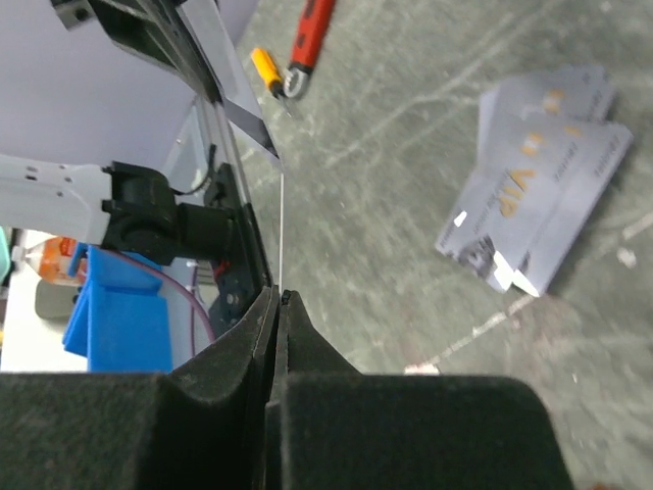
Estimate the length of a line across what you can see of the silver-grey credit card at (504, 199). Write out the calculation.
Real size ≈ 9.3 cm
Opposite edges: (457, 261), (567, 118)
Size in pixels = √((567 − 457)² + (261 − 118)²) = 180 px
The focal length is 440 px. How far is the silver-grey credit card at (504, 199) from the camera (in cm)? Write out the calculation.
Distance from the camera = focal length × real size / size in pixels = 440 × 9.3 / 180 = 22.7 cm
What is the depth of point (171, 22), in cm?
16.0
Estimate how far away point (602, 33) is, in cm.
22.1
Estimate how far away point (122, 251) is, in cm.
44.3
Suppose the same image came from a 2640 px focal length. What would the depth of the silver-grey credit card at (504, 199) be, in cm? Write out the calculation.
Distance from the camera = focal length × real size / size in pixels = 2640 × 9.3 / 180 = 136.4 cm
